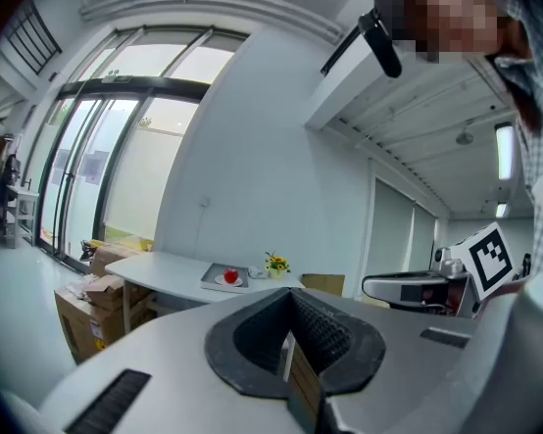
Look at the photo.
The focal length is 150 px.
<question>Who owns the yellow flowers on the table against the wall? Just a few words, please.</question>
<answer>Can't tell from the photo.</answer>
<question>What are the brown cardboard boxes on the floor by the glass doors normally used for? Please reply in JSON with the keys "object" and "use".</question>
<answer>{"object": "cardboard boxes", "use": "storing, packing or shipping things"}</answer>
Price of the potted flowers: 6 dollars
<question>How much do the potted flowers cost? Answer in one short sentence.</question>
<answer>The potted flowers cost 6 dollars.</answer>
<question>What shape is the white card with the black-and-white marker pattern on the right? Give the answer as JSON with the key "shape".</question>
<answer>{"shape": "square"}</answer>
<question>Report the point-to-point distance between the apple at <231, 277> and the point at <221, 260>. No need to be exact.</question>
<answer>0.6 m</answer>
